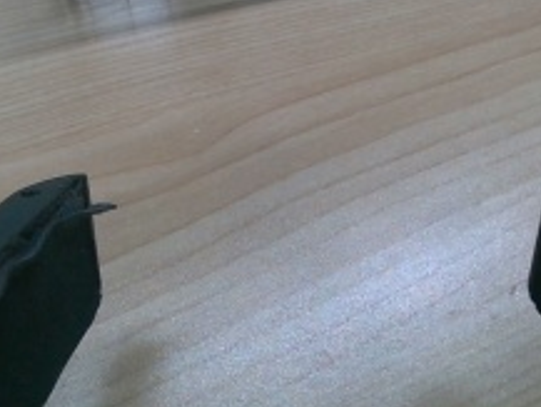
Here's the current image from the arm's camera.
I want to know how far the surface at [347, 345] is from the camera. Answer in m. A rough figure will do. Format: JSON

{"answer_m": 0.12}

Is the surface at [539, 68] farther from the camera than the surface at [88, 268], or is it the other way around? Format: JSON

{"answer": "surface at [539, 68]"}

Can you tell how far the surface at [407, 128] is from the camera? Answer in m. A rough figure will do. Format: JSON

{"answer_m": 0.16}

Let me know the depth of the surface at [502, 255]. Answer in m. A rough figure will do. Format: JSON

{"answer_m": 0.14}

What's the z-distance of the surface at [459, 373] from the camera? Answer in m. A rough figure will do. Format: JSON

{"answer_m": 0.12}

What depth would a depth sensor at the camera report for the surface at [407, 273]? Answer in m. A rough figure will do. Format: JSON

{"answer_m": 0.13}

